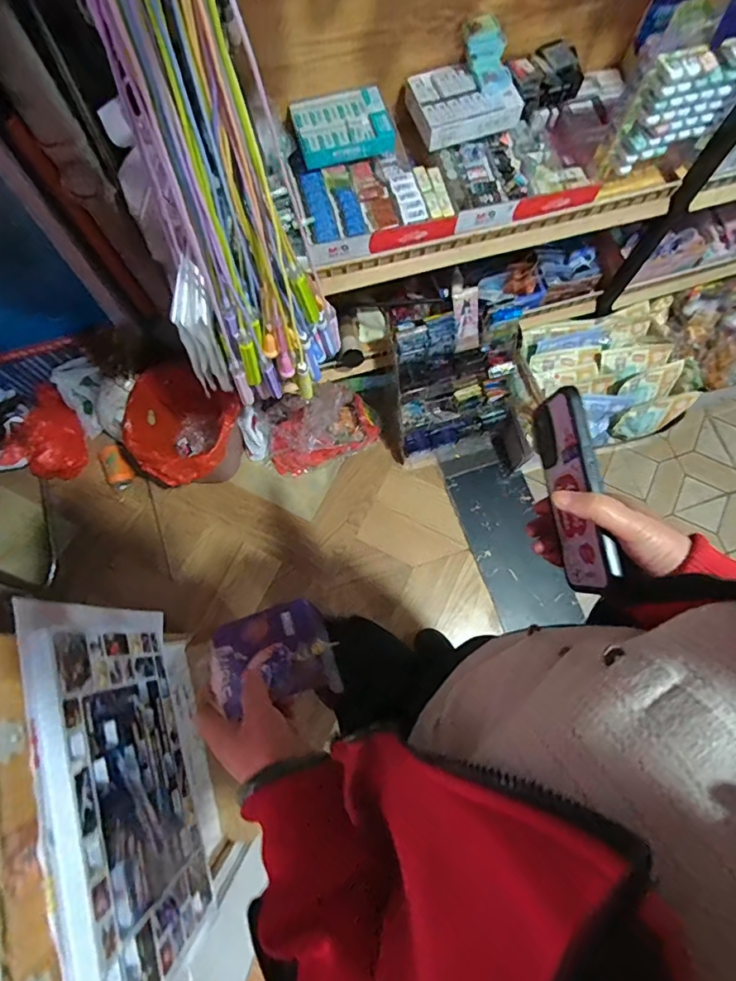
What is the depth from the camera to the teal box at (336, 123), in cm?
89.3
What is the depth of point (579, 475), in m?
0.401
